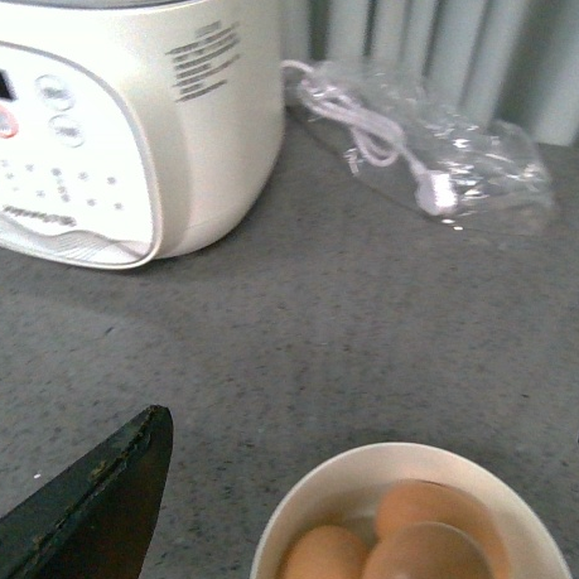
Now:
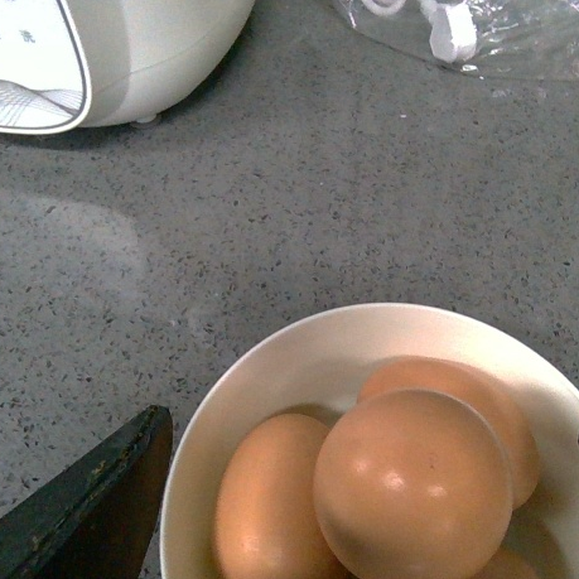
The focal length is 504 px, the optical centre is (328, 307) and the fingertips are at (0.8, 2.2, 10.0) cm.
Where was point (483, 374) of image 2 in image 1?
[470, 499]
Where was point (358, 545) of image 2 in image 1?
out of view
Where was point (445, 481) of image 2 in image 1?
out of view
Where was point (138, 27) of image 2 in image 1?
[201, 195]
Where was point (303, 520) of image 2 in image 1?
out of view
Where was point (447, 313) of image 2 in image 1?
[444, 453]
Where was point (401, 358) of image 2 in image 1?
[409, 483]
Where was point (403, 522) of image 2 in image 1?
out of view
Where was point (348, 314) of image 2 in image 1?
[369, 450]
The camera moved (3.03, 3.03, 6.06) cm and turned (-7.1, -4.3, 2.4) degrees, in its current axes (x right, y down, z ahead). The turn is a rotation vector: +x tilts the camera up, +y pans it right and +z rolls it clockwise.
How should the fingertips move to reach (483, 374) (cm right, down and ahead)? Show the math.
In image 1: (470, 499)
Lens distortion: small
Without the rotation = (470, 499) rotated by (7.1, 4.3, -2.4) degrees = (512, 427)
Disparity in y = 427 - 374 = 53 px
Pixels from centre = 427 - 307 = 120 px
Depth = (focal length * move down - pixels from centre * move ahead) / disparity = (504 * 3.03 - 120 * 6.06) / 53 = (1527.12 - 727.2) / 53 = 799.92 / 53 = 15.1 cm
Right of the camera = (x - centre x) * depth / focal length = (483 - 328) * 15.1 / 504 = 4.6 cm
Down from the camera = (y - centre y) * depth / focal length = (374 - 307) * 15.1 / 504 = 2.0 cm
From the fingertips = (right, down, depth) - fingertips = (4.6, 2.0, 15.1) - (0.8, 2.2, 10.0) = (3.8, -0.2, 5.1) cm
Between the fingers? no
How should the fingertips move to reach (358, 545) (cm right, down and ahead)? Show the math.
In image 1: out of view, so can't triangulate
Depth by eye ~ 9.8 cm
Right of the camera = (x - centre x) * depth / focal length = (358 - 328) * 9.8 / 504 = 0.6 cm
Down from the camera = (y - centre y) * depth / focal length = (545 - 307) * 9.8 / 504 = 4.6 cm
From the fingertips = (right, down, depth) - fingertips = (0.6, 4.6, 9.8) - (0.8, 2.2, 10.0) = (-0.2, 2.4, -0.2) cm
Between the fingers? no
